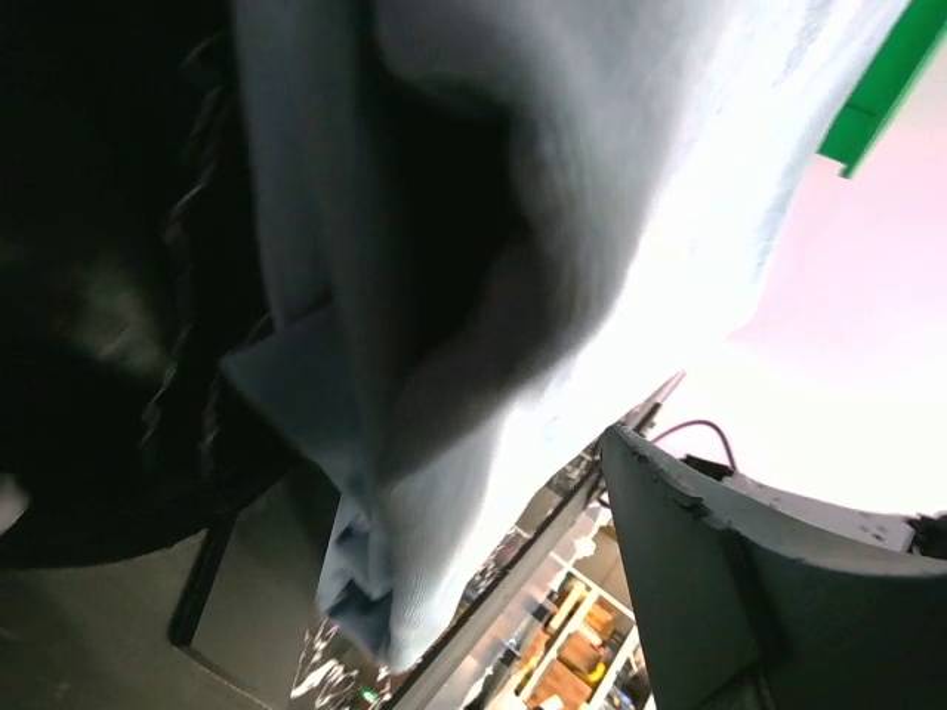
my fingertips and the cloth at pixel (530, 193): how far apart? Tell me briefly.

Distance from the fingertips to the cloth at pixel (530, 193): 8.6cm.

